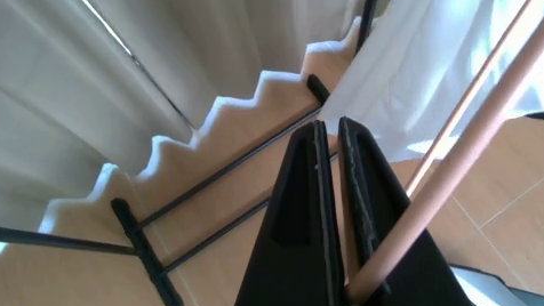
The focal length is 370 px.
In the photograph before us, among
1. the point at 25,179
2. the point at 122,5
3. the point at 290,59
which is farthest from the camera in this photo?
the point at 290,59

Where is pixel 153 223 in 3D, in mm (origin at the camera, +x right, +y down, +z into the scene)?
(-371, 222, 1213)

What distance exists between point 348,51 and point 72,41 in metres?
0.901

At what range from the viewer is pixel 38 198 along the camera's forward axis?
45.54 inches

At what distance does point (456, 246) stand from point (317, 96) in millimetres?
652

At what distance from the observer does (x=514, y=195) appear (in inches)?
43.66

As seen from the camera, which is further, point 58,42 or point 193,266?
point 193,266

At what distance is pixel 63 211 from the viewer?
1257mm

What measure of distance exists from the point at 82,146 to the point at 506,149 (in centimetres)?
128.1

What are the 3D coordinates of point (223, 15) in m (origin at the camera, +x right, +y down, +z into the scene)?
(-0.116, -0.335, 0.915)

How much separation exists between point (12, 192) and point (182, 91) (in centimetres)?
53.9

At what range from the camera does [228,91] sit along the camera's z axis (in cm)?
125.0

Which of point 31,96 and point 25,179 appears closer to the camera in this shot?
point 31,96

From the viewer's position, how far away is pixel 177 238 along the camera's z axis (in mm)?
1188

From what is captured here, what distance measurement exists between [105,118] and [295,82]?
2.072ft

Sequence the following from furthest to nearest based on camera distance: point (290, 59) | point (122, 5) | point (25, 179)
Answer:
1. point (290, 59)
2. point (25, 179)
3. point (122, 5)

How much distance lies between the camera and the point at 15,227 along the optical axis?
1.152 metres

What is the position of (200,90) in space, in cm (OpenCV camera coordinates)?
(-21.3, -19.0, 115.0)

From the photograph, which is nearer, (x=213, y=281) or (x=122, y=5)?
(x=122, y=5)

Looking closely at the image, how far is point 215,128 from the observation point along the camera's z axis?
130.0cm

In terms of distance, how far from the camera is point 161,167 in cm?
127.4

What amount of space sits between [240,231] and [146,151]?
400mm

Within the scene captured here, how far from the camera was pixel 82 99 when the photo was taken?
0.888 meters
